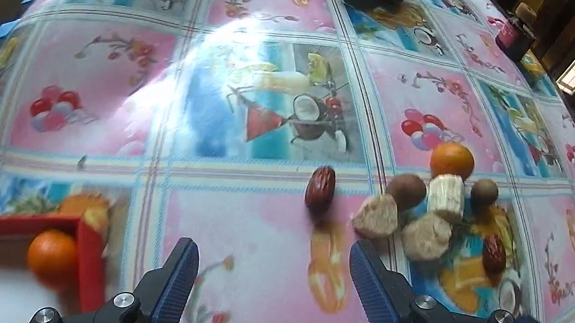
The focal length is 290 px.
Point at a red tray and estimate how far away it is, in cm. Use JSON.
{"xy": [90, 258], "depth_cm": 12.6}
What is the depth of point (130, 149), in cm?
18.0
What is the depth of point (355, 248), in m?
0.111
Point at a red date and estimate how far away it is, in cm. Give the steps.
Location: (319, 188)
Edge pixels: (306, 188), (334, 195)
Span in pixels = √((334 - 306)² + (195 - 188)²) = 29 px
Actual span ≈ 1.7 cm
Distance = focal length × actual span / span in pixels = 290 × 1.7 / 29 = 17.0 cm
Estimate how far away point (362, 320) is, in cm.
14.5
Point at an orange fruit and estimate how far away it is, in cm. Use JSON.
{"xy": [52, 257], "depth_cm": 11.0}
